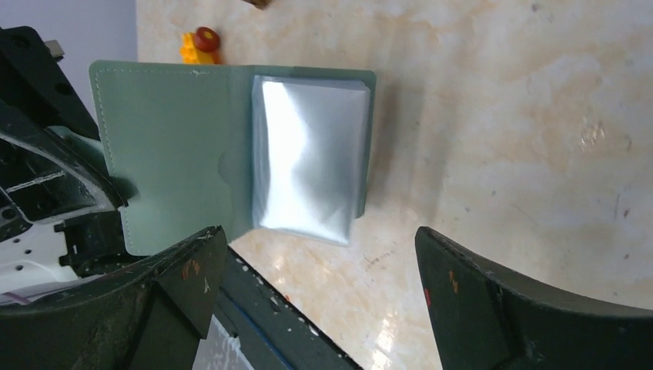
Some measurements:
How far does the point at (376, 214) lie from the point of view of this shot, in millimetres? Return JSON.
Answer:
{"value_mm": 241}
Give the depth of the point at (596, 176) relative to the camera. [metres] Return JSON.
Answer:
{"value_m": 0.145}
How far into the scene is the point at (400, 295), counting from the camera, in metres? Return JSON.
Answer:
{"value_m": 0.232}
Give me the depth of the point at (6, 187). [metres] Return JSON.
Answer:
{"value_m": 0.182}
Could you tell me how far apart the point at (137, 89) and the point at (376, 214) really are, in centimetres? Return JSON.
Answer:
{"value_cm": 16.5}
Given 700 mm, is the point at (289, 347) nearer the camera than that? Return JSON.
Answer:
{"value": true}
